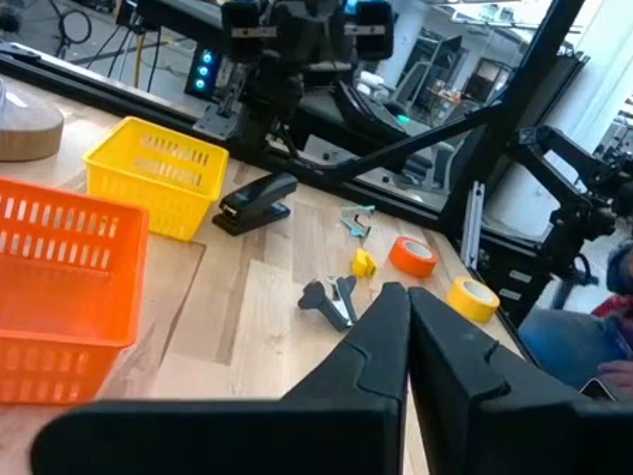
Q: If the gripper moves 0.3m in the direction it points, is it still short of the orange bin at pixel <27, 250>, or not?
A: nope
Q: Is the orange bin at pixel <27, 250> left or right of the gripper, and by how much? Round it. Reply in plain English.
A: About 0.25m to the left.
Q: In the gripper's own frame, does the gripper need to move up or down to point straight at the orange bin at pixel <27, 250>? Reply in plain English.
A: You'd move down.
